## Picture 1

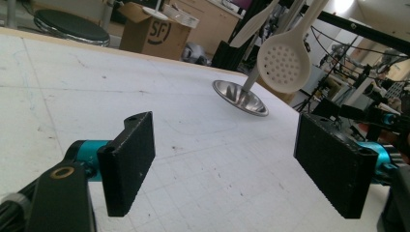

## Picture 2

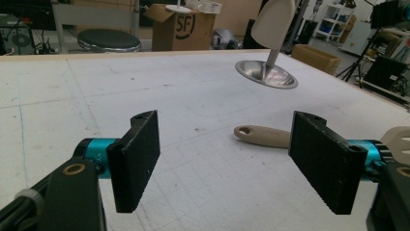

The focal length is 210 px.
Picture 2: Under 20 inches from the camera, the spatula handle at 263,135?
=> Yes
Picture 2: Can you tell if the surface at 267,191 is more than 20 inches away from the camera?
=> No
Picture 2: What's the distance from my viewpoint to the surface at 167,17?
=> About 64.2 inches
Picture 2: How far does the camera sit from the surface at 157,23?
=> About 70.9 inches
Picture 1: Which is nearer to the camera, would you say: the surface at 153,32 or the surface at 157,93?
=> The surface at 157,93
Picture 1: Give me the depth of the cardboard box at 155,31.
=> About 66.5 inches
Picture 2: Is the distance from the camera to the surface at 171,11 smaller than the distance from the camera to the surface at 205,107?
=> No
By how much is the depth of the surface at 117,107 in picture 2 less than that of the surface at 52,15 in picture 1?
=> 28.3 inches
